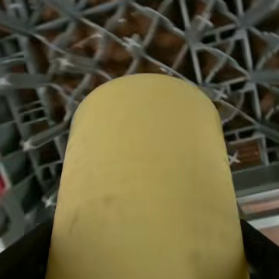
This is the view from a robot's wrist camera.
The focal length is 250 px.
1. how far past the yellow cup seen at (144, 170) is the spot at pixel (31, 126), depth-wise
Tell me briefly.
By about 21.2 centimetres.
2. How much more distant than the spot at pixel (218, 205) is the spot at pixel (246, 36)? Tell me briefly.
The spot at pixel (246, 36) is 17.4 centimetres farther back.
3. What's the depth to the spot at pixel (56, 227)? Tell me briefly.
I'd estimate 8.1 centimetres.
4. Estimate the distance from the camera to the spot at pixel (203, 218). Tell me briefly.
7.2 centimetres, roughly.
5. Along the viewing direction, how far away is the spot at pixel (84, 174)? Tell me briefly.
The spot at pixel (84, 174) sits about 8.2 centimetres away.
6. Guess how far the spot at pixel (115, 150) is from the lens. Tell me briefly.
The camera is 8.1 centimetres from the spot at pixel (115, 150).
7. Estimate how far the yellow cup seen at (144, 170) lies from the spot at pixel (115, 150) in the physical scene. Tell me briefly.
About 1.2 centimetres apart.
